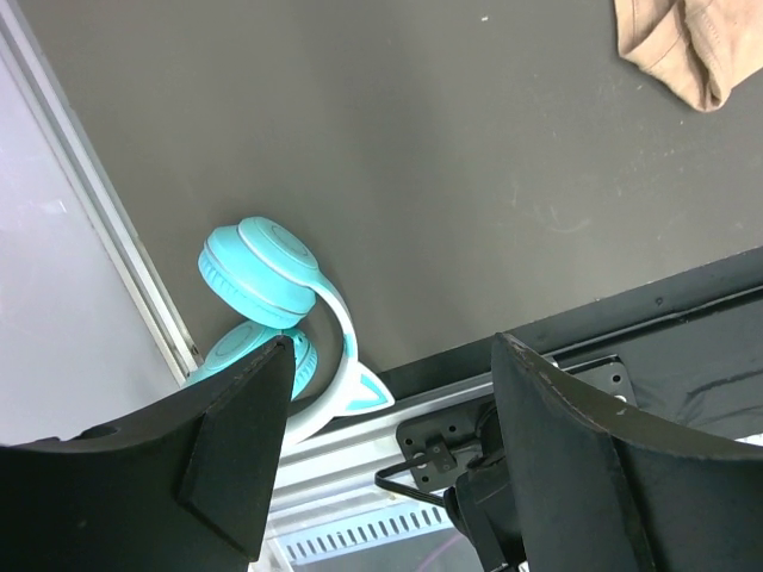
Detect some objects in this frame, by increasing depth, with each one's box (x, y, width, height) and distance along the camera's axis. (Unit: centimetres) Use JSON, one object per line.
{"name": "beige cloth", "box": [614, 0, 149, 112], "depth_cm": 30.1}
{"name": "turquoise cat ear headphones", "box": [188, 217, 207, 230], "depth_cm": 30.9}

